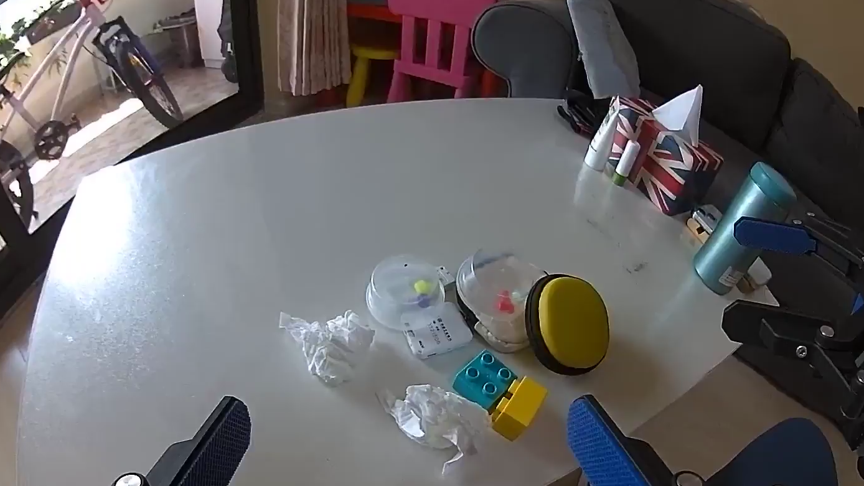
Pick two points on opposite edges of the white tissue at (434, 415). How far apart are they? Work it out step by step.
Actual span ≈ 3.8 cm
Opposite edges: (412, 438), (456, 393)
Span in the image = √((456 − 412)² + (438 − 393)²) = 63 px
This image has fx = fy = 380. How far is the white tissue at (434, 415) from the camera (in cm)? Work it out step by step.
Distance = focal length × actual span ÷ span in the image = 380 × 3.8 ÷ 63 = 22.9 cm
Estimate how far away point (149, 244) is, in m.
0.329
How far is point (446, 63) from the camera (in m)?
1.086
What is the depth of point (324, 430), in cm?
23.9
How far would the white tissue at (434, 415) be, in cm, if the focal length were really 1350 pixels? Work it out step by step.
Distance = focal length × actual span ÷ span in the image = 1350 × 3.8 ÷ 63 = 81.4 cm
